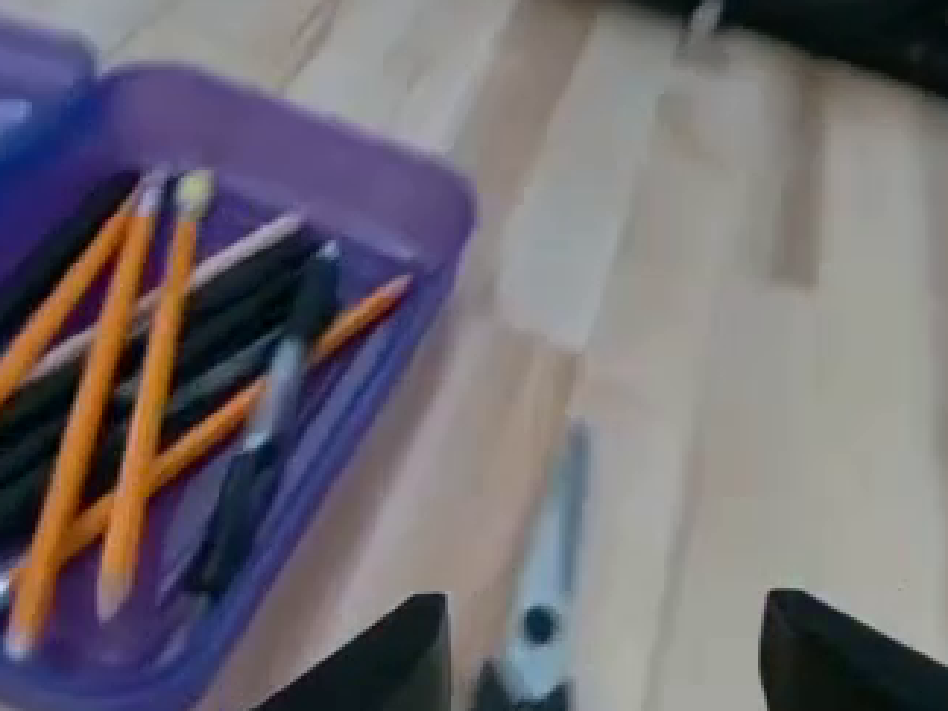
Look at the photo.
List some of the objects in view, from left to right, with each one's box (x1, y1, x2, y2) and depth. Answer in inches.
- orange pencil: [6, 173, 164, 661]; 9.0 in
- orange pencil: [97, 170, 214, 620]; 13.1 in
- black pen: [184, 240, 339, 603]; 10.4 in

